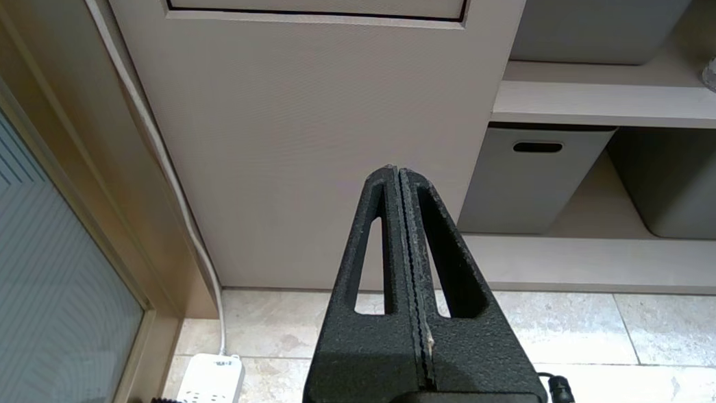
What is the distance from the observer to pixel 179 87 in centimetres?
52.9

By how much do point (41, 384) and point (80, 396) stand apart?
0.09m

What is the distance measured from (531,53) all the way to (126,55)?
0.52m

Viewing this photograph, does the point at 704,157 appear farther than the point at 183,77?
Yes

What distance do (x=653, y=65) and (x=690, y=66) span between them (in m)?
0.06

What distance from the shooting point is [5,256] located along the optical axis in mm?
449

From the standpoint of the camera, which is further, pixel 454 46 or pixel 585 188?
pixel 585 188

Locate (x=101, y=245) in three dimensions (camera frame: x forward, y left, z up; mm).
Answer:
(608, 352, -60)

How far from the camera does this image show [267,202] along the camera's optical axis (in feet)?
2.27

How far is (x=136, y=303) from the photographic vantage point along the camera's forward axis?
73.1 centimetres

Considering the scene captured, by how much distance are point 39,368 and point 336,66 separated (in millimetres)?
485

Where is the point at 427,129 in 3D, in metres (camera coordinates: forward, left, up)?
(0.575, -0.090, 0.092)

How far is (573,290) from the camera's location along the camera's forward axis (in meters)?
0.90

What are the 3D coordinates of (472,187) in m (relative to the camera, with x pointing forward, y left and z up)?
(0.827, -0.212, 0.026)

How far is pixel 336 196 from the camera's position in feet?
2.22

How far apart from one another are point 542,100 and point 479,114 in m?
0.10

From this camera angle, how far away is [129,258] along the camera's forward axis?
2.186 ft

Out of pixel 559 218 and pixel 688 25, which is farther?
pixel 559 218

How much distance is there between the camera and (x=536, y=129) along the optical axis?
2.343 feet

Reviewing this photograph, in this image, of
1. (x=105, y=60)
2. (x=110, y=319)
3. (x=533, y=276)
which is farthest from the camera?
(x=533, y=276)

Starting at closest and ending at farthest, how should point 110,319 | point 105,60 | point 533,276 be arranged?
point 105,60, point 110,319, point 533,276

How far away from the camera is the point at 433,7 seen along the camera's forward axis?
0.46m

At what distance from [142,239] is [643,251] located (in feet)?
3.18
